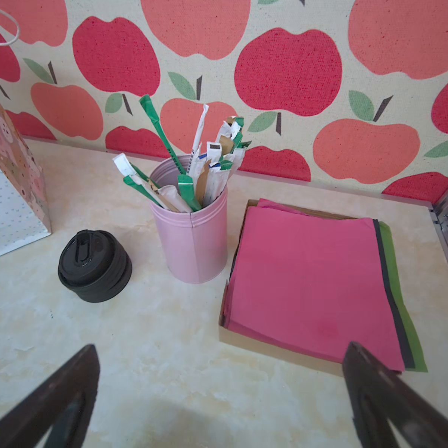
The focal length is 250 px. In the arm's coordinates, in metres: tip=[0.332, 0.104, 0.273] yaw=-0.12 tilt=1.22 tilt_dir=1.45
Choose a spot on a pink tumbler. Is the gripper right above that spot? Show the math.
Pink tumbler: at (192, 234)
Going straight down, the gripper lands at: (219, 435)
Error right in the image ≈ -0.034 m
Error up in the image ≈ 0.173 m
Image right, in the arm's axes = (cos(yaw), sin(yaw)) = (cos(-0.12), sin(-0.12)) = (0.993, -0.120)
Image up, in the arm's axes = (-sin(yaw), cos(yaw)) = (0.120, 0.993)
Move = error right × image right + error up × image up = -0.034 × (0.993, -0.120) + 0.173 × (0.120, 0.993) = (-0.013, 0.176) m
Goal = tip + move = (0.332, 0.104) + (-0.013, 0.176) = (0.319, 0.280) m
Length of the move = √((-0.013)² + 0.176²) = 0.176 m
Lined up (within 0.02 m)? 0.176 ≥ 0.02, so no
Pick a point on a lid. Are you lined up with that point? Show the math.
Lid: at (88, 254)
Going straight down, the gripper lands at: (219, 435)
Error right in the image ≈ -0.192 m
Error up in the image ≈ 0.185 m
Image right, in the arm's axes = (cos(yaw), sin(yaw)) = (cos(-0.12), sin(-0.12)) = (0.993, -0.120)
Image up, in the arm's axes = (-sin(yaw), cos(yaw)) = (0.120, 0.993)
Move = error right × image right + error up × image up = -0.192 × (0.993, -0.120) + 0.185 × (0.120, 0.993) = (-0.168, 0.207) m
Goal = tip + move = (0.332, 0.104) + (-0.168, 0.207) = (0.164, 0.311) m
Length of the move = √((-0.168)² + 0.207²) = 0.267 m
Lined up (within 0.02 m)? 0.267 ≥ 0.02, so no
